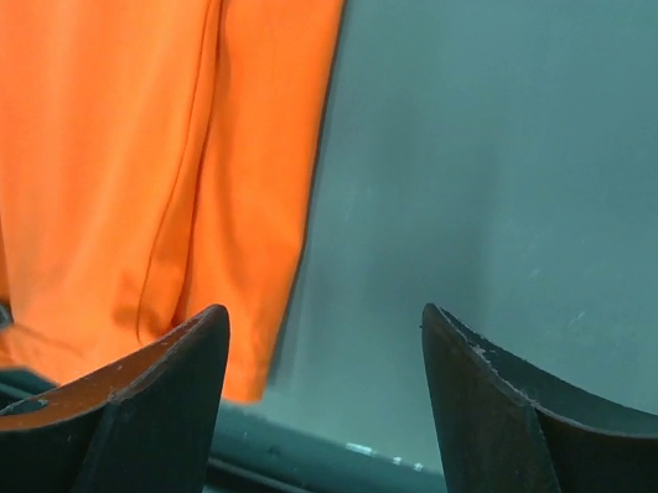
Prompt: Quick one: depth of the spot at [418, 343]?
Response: Roughly 19.1 cm.

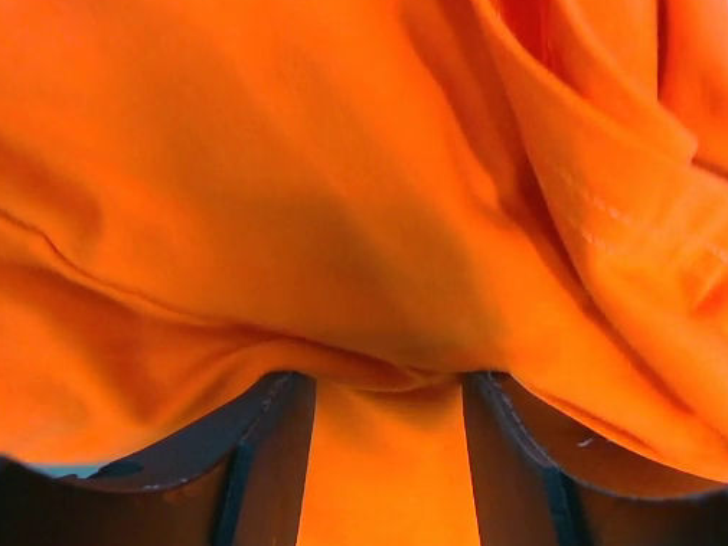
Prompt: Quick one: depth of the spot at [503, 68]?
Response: Roughly 11.5 cm.

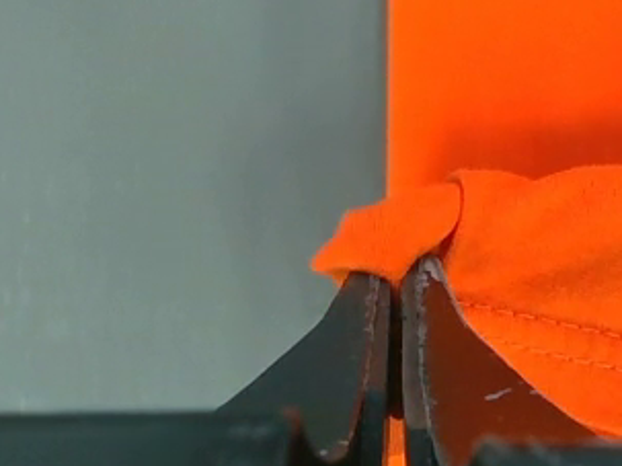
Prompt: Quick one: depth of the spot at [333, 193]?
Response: Roughly 21.1 cm.

